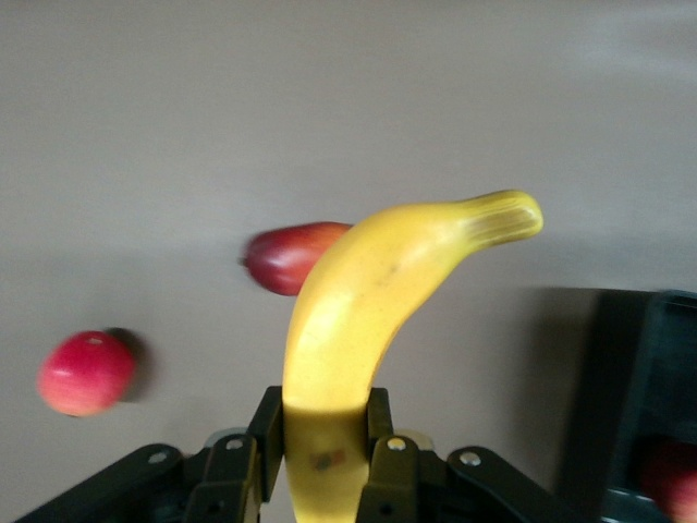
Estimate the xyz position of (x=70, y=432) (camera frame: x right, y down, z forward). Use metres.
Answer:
(-0.310, 0.182, 0.460)

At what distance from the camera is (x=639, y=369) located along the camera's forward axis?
30.0cm

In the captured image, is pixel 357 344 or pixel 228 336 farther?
pixel 228 336

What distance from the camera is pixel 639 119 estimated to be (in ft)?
1.246

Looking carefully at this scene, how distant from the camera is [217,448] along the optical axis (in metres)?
0.116

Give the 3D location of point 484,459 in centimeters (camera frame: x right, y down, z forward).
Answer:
(3.4, 5.0, 10.8)

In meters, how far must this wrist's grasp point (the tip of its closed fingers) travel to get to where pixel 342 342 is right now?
0.048

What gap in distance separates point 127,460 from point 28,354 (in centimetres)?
46.1

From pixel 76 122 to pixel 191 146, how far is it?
0.424ft

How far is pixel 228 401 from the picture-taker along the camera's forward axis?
438 mm

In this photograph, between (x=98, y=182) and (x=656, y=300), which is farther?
(x=98, y=182)

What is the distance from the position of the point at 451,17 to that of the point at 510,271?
24.5cm

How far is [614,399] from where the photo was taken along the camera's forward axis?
321 mm

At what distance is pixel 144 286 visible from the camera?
440 millimetres

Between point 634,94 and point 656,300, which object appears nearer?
point 656,300

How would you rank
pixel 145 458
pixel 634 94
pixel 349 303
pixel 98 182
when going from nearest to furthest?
pixel 145 458 → pixel 349 303 → pixel 634 94 → pixel 98 182

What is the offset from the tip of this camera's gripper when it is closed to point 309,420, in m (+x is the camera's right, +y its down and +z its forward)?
(-0.004, -0.011, -0.025)

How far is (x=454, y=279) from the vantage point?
0.406 meters

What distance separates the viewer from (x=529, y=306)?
1.314 feet

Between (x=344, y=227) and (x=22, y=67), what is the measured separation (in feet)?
1.268

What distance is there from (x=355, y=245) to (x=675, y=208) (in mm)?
383

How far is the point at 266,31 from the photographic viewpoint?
0.412m

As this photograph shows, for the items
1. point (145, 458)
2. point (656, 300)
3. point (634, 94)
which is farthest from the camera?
point (634, 94)

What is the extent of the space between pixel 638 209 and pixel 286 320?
34.8 cm

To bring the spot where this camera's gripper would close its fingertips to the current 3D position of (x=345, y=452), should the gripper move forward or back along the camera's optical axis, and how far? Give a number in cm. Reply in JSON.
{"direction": "back", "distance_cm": 2.3}

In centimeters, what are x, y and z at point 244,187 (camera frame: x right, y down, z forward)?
(-10.8, -7.8, 42.3)

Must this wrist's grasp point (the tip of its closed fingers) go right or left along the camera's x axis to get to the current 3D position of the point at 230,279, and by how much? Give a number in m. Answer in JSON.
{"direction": "left", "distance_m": 0.114}
